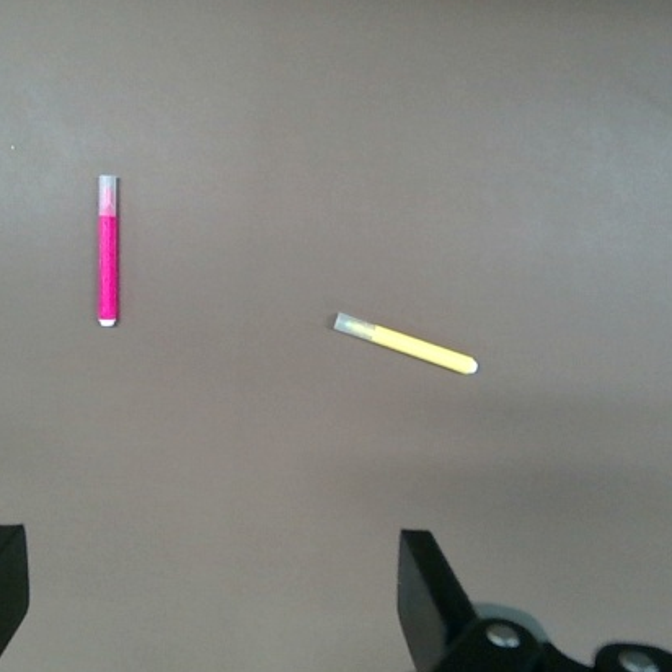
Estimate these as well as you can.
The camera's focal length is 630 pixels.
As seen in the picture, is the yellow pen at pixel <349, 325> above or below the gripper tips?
Above
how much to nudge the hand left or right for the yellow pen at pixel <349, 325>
Right by 9 cm
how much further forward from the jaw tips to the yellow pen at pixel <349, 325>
Approximately 40 cm
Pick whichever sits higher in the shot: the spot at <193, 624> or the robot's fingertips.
The robot's fingertips
